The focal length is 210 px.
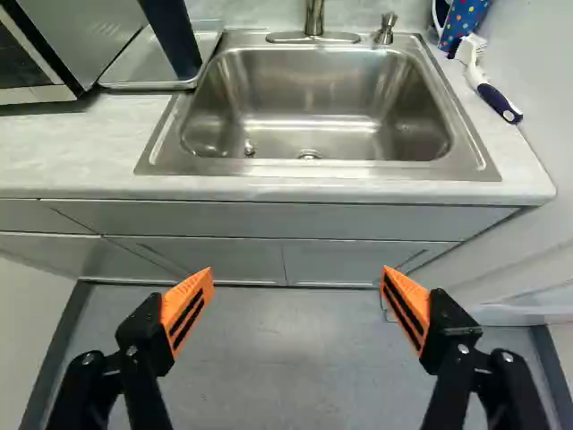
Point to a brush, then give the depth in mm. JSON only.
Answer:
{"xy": [493, 97], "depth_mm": 442}

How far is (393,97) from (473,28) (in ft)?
0.725

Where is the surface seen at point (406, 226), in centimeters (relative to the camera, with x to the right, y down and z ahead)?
(23.7, 0.6, 45.5)

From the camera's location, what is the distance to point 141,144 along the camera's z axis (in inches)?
15.97

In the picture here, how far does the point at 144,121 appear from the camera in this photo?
0.436 m

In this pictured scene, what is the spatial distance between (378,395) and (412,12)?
1.396 meters

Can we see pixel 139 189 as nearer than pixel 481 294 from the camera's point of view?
Yes

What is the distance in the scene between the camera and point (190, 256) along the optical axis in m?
0.652

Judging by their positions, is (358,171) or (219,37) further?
(219,37)

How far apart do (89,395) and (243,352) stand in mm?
1078

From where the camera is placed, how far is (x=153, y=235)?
50.3 centimetres

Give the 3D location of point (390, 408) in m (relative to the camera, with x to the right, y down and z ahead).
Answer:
(0.413, 0.797, 0.908)

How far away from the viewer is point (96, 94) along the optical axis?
482mm

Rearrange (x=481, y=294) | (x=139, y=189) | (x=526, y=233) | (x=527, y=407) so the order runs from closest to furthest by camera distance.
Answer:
(x=527, y=407)
(x=139, y=189)
(x=526, y=233)
(x=481, y=294)

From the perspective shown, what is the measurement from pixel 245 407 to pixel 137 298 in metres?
0.759

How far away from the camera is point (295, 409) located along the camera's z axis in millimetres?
910

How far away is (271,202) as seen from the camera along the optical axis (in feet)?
1.242

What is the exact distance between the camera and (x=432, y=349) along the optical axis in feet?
0.375
